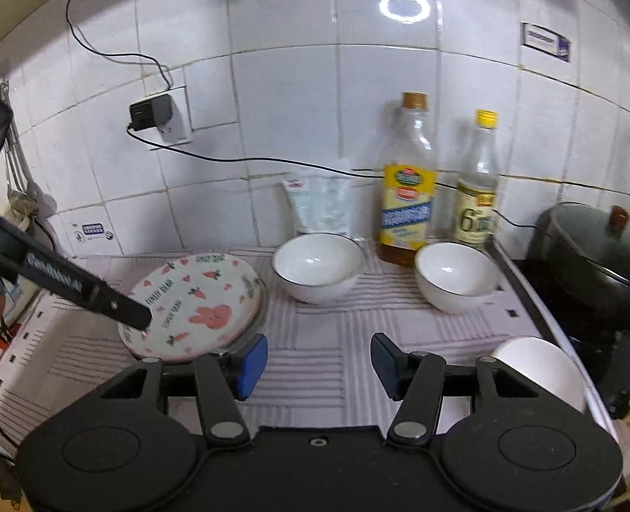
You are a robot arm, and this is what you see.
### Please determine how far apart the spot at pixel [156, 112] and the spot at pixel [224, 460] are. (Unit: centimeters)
43.5 cm

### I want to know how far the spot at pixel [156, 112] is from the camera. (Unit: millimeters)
351 mm

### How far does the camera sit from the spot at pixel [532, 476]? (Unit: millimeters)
33 mm

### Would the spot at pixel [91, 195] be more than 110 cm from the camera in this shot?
Nope

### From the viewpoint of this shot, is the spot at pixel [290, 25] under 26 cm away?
Nope

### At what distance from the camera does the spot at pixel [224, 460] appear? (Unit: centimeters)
4.6 cm

